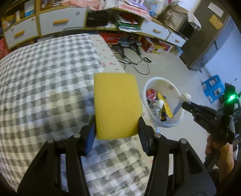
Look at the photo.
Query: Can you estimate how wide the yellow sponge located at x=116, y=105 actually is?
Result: About 5.8 cm.
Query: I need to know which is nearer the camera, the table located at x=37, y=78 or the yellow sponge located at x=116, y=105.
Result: The yellow sponge.
